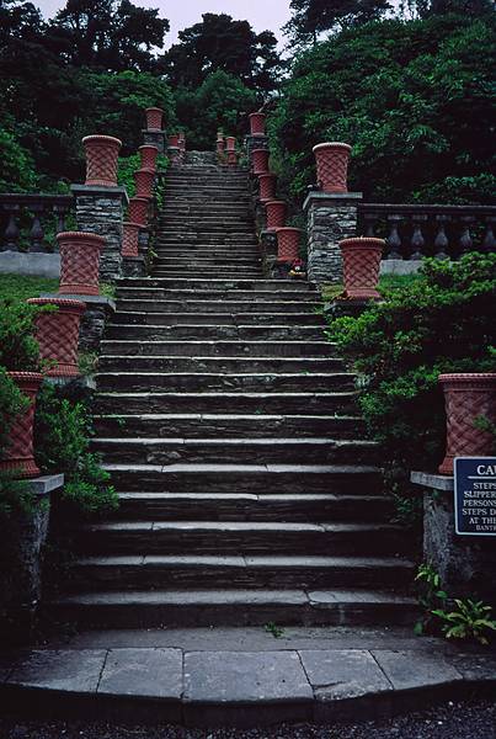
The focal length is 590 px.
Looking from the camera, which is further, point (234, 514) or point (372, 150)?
point (372, 150)

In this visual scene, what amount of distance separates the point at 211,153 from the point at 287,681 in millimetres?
20831

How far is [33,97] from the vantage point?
15109 mm

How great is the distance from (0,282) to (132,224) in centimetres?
271

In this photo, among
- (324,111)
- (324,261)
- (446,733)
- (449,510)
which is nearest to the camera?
(446,733)

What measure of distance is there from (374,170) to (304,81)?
324 centimetres

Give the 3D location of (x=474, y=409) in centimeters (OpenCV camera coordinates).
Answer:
(134, 24, 350)

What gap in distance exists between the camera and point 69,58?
23750 millimetres

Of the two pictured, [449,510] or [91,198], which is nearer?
[449,510]

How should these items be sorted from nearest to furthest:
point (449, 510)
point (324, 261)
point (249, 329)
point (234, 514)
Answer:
point (449, 510), point (234, 514), point (249, 329), point (324, 261)

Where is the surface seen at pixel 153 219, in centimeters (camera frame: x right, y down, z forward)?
(-178, -281, 1109)

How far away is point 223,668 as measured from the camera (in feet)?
9.61

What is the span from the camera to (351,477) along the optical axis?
457 centimetres

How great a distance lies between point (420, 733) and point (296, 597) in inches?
44.4

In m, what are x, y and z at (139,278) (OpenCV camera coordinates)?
(-1.41, -1.18, 7.71)

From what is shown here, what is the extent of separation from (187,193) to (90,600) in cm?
1116

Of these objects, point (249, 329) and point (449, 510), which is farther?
point (249, 329)

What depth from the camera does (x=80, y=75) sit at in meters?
17.0

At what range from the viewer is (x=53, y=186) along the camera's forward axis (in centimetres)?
1341

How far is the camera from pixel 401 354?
4.31 m

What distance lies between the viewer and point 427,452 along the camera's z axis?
13.1 ft

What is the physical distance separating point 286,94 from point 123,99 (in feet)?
27.2

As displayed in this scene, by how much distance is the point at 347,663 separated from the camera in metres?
3.01
